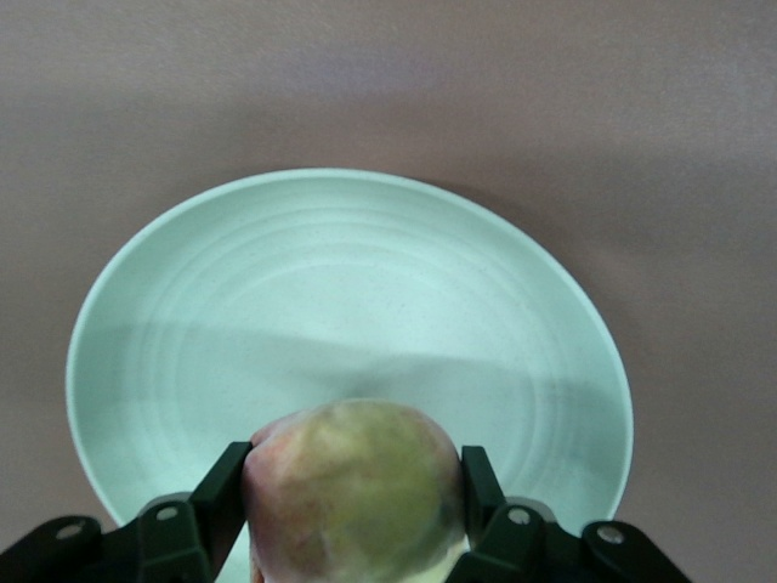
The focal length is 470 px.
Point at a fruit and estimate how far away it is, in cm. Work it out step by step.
Pixel: (352, 482)
Edge pixels: (243, 491), (460, 491)
Apparent size = 460 - 243 = 217 px
Actual size: about 6.1 cm
Distance = focal length * actual size / apparent size = 470 * 6.1 / 217 = 13.2 cm
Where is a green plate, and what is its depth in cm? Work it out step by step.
Pixel: (289, 290)
Edge pixels: (72, 343), (617, 353)
Apparent size = sqrt((617 - 72)^2 + (353 - 343)^2) = 545 px
Actual size: about 20.2 cm
Distance = focal length * actual size / apparent size = 470 * 20.2 / 545 = 17.4 cm
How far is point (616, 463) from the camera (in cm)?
18.0
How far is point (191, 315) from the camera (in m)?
0.195
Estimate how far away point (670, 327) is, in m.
0.186
